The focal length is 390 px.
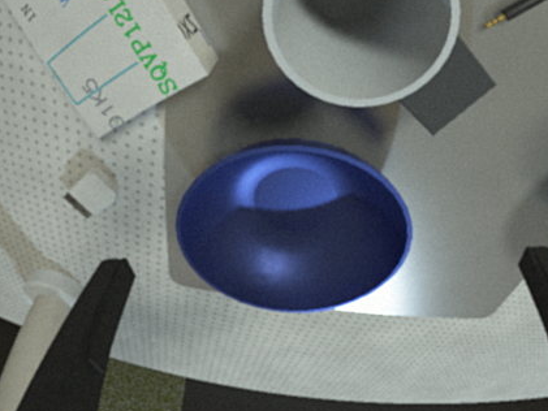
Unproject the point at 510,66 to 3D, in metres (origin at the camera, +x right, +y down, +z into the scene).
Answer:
(0.142, -0.083, 0.194)

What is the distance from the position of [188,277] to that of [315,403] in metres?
2.491

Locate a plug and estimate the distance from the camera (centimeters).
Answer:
[525, 4], 16.1 centimeters

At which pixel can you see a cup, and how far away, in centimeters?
[361, 12], 18.3 centimeters

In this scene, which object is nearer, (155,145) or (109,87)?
(109,87)

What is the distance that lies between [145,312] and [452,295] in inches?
12.47

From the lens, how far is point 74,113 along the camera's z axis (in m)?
0.244

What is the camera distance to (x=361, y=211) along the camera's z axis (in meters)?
0.267

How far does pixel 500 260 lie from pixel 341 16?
0.258 m

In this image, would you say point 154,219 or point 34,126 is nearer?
point 34,126

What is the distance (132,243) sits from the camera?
0.325 metres

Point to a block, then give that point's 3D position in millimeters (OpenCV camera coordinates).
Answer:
(449, 90), at (83, -55, 168)

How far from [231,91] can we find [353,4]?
0.288ft

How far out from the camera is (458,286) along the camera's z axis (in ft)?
1.096

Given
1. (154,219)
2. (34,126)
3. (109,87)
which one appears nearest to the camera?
(109,87)

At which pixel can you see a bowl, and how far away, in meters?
(293,226), 0.289 meters

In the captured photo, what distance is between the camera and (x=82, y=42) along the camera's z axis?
7.16 inches

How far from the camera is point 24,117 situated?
249mm

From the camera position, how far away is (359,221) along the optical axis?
0.892 feet

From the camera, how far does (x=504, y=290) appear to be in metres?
0.337

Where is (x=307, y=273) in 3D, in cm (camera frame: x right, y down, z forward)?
(2.5, 5.3, 29.7)
